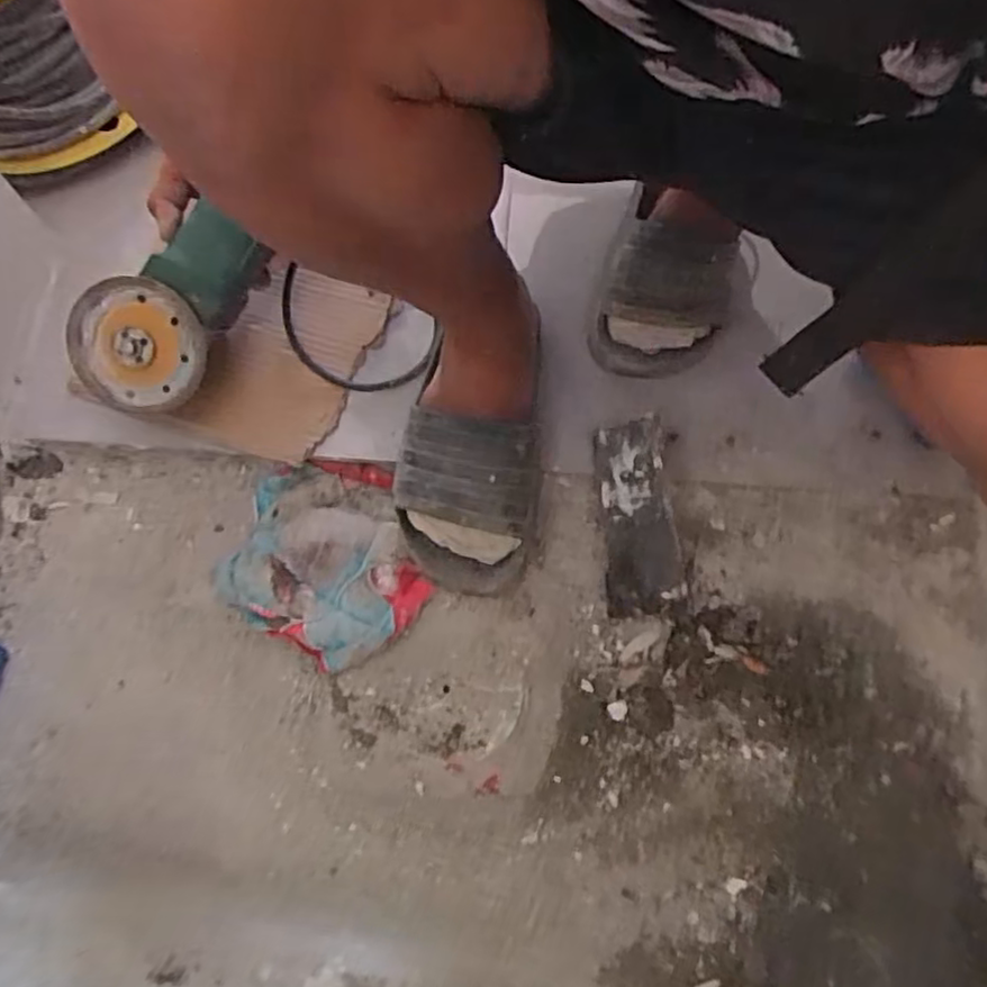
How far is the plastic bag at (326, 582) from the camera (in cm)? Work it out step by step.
Edge pixels: (254, 493), (429, 600)
True size ≈ 15.4 cm
Apparent size = √((429 − 254)² + (600 − 493)²) = 205 px
Focal length ≈ 740 px
Depth = focal length × true size ÷ apparent size = 740 × 15.4 ÷ 205 = 55.6 cm
